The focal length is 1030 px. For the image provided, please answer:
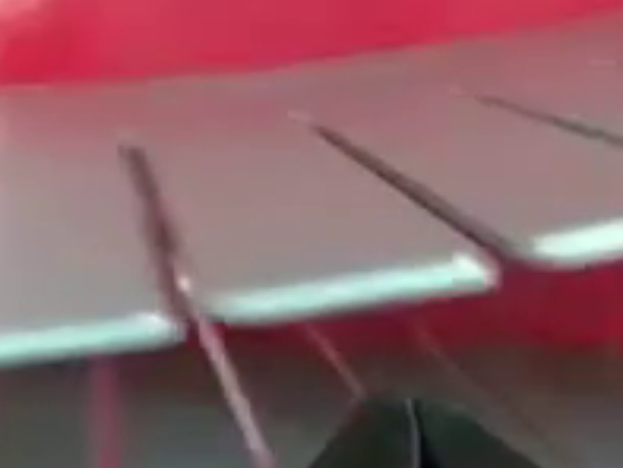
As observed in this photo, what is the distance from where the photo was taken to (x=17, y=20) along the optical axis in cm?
27.0

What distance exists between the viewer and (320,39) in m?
0.29

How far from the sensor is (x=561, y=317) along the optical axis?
1.058 ft

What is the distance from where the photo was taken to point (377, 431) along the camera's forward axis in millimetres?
94

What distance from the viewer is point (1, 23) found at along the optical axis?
26.9 centimetres

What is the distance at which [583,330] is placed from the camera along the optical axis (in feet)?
1.07
